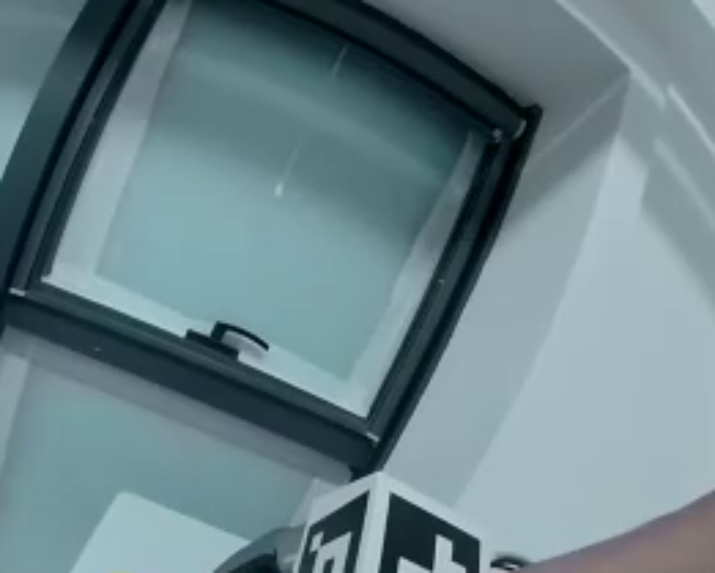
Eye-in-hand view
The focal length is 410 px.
Depth comparison of the spot at pixel <310, 78> and the spot at pixel <31, 226>: the farther is the spot at pixel <310, 78>.
The spot at pixel <258, 349> is at a depth of 866 mm.
A string stretched from the spot at pixel <258, 349> to the spot at pixel <239, 437> would measure 204 mm.
Measured in 3D, the distance from the spot at pixel <31, 226> to the spot at pixel <160, 217> is 258 mm.
